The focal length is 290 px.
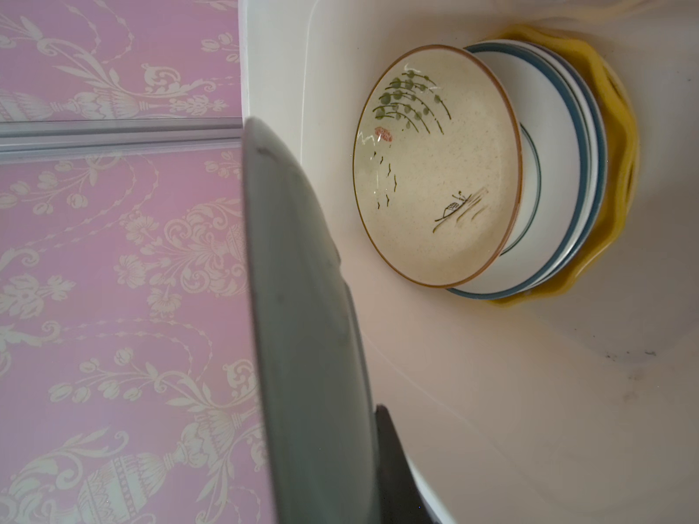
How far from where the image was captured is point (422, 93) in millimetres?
239

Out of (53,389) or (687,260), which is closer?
(687,260)

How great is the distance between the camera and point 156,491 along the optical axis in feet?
1.470

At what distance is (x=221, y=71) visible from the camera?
45.2cm

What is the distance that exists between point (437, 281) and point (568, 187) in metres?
0.115

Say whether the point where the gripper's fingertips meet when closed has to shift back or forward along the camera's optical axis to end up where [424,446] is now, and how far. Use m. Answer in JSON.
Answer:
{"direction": "forward", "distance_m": 0.084}

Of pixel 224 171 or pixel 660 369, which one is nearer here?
pixel 660 369

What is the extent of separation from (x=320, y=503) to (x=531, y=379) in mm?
214

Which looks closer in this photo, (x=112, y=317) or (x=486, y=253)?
(x=486, y=253)

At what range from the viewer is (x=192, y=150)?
554 mm

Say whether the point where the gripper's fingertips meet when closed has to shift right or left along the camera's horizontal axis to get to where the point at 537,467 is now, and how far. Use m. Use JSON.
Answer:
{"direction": "right", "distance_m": 0.109}

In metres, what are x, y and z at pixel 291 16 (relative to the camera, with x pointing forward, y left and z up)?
(0.209, 0.042, 0.165)

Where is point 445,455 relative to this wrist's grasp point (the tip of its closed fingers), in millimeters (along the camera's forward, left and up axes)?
(81, -56, -60)

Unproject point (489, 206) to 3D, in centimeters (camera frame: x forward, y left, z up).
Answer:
(21.5, -10.4, 3.8)

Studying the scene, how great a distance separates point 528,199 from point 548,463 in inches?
6.10

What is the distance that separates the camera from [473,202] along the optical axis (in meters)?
0.228

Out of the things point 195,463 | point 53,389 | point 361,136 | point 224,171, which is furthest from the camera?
point 224,171

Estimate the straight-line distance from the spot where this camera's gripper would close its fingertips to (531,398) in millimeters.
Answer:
173

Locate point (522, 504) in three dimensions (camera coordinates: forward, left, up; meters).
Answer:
(0.158, -0.093, -0.122)

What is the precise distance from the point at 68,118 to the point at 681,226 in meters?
0.702

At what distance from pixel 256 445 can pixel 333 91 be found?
21.03 inches

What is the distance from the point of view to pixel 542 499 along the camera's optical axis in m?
0.159

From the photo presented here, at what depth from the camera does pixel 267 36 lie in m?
0.214

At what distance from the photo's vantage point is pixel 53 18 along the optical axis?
1.021 feet

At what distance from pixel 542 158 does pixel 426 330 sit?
144 millimetres

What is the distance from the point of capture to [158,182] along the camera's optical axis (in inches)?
20.41

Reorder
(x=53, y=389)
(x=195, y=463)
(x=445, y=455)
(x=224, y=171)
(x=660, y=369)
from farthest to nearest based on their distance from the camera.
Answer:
(x=224, y=171), (x=195, y=463), (x=53, y=389), (x=660, y=369), (x=445, y=455)
